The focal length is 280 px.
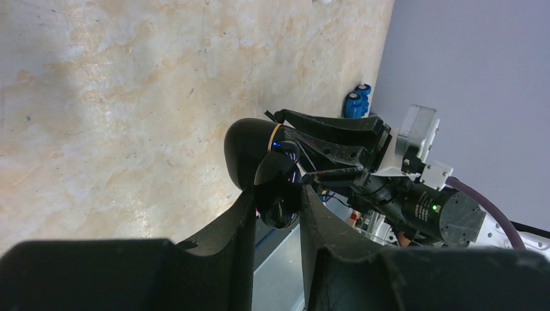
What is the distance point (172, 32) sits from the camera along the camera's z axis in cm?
22.4

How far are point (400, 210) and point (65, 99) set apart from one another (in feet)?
1.113

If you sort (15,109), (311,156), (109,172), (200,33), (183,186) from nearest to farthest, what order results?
(15,109) → (109,172) → (200,33) → (183,186) → (311,156)

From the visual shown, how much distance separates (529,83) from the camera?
0.599 meters

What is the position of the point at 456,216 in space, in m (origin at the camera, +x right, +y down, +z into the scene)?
(0.174, 0.060, 0.273)

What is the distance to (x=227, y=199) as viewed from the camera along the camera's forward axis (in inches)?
14.50

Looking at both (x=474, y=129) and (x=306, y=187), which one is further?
(x=474, y=129)

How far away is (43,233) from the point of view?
19.7 cm

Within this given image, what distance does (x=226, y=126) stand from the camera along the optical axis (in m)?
0.316

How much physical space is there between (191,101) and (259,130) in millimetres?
148

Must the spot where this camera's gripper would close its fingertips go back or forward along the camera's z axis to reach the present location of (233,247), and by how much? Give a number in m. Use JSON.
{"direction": "back", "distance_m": 0.076}

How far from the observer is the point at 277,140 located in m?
0.141

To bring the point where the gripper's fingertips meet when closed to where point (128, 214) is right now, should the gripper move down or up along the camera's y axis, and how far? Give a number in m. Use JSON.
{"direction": "down", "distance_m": 0.034}

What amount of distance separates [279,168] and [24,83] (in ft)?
0.517

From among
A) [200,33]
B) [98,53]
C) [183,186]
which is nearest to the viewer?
[98,53]

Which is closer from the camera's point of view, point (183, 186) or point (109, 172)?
point (109, 172)

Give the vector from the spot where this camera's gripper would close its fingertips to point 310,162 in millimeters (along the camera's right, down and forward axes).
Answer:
(39, -10, 204)

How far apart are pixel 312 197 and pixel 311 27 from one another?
1.085 ft

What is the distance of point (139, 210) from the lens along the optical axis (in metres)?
0.258

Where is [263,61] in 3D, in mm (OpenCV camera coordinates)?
(-20, -111, 329)

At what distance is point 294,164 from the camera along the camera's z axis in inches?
5.22

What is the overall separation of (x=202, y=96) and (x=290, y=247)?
0.440 m

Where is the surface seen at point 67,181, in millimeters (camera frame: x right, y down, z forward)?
(-151, 18, 197)

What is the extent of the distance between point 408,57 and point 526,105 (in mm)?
279

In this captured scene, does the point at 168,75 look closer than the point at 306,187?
No

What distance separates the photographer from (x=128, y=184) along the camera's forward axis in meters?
0.238

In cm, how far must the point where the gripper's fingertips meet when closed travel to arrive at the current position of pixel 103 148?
14.9
